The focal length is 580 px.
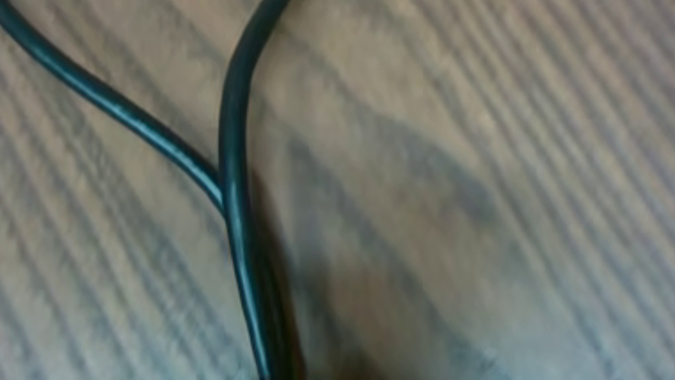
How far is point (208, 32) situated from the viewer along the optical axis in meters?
0.120

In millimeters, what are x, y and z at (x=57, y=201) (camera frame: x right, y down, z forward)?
(-56, 2, 111)

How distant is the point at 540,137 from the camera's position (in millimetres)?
111

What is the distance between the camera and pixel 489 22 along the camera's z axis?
0.117 m

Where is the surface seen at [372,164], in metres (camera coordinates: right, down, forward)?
(0.006, -0.005, 0.111)

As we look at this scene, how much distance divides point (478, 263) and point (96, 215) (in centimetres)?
7.3

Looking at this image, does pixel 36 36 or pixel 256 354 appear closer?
pixel 256 354

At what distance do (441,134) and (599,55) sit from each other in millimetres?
34

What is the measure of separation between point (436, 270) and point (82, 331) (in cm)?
6.6

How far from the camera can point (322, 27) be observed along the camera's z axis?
119 millimetres

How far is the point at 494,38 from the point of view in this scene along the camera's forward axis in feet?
0.382

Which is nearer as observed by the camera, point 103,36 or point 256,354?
point 256,354

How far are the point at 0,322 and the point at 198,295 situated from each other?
39 mm

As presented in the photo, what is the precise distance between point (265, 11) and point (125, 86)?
33mm

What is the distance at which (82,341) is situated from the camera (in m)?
0.104

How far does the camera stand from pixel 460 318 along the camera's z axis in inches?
4.02

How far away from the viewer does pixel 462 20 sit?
0.118 metres

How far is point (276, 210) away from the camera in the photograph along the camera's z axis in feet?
0.357

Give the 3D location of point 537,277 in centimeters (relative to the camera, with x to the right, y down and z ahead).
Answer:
(3.5, 1.6, 10.4)

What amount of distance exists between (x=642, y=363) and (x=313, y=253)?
59 mm
